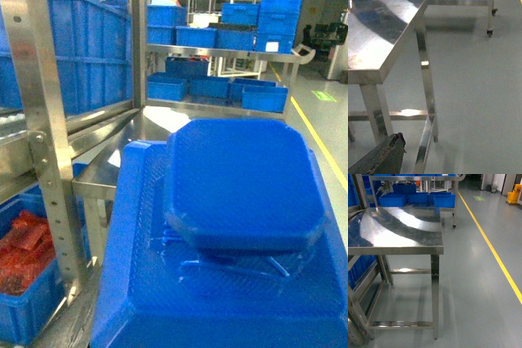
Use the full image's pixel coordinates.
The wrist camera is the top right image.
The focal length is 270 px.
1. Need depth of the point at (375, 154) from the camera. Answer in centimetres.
Roughly 9.2 centimetres.
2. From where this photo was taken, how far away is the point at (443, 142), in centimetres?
153.5 centimetres or so.
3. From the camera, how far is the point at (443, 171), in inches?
It's about 53.6 inches away.
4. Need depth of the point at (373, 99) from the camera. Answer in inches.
The depth is 26.7 inches.
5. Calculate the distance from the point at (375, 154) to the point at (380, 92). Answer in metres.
It's about 0.601 metres.
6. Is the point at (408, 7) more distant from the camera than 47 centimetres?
Yes.
